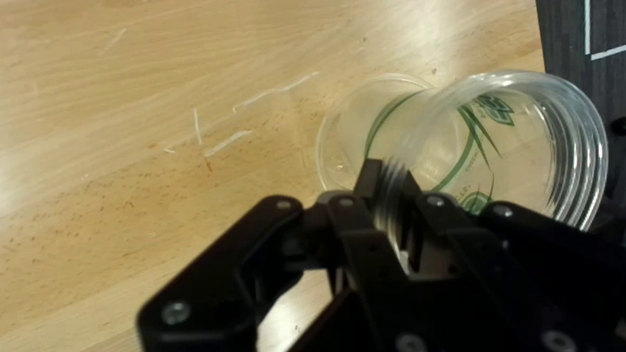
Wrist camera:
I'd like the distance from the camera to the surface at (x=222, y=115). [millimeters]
317 mm
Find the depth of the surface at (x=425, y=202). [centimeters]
12.8 cm
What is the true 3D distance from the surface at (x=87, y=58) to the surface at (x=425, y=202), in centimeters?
27.1 cm
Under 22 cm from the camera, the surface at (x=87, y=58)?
no
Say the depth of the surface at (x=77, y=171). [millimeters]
299 mm
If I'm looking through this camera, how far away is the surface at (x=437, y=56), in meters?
0.354 m
